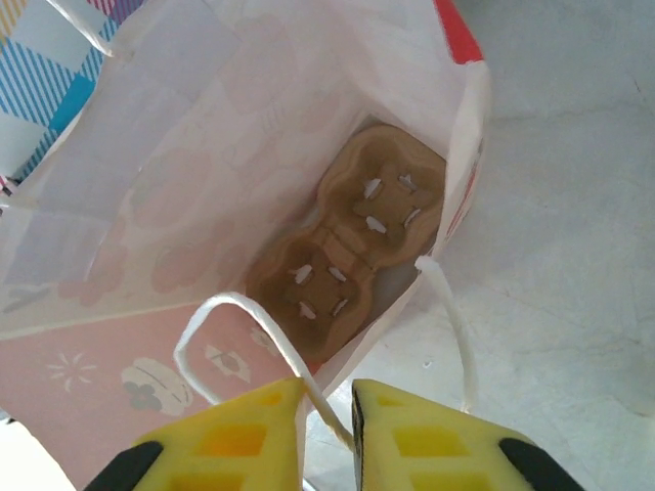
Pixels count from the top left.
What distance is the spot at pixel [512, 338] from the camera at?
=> Close to 33.6 centimeters.
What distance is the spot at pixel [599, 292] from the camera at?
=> Close to 31.7 centimeters.
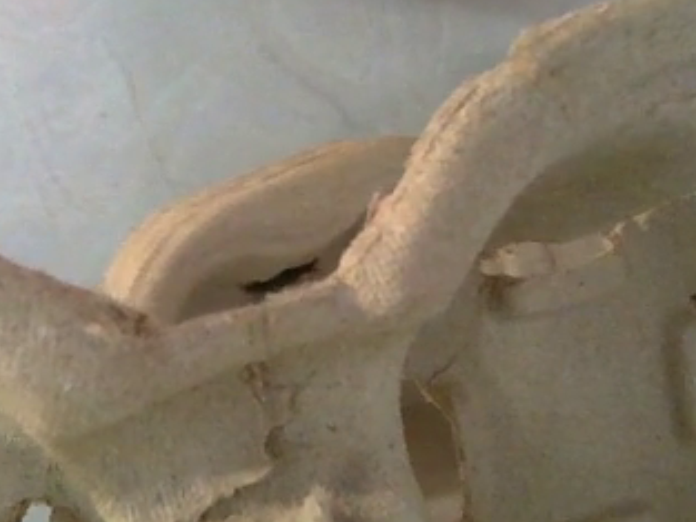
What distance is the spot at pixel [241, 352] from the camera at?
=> Close to 6.7 centimeters.
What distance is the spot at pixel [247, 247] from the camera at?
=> Close to 19.4 centimeters.
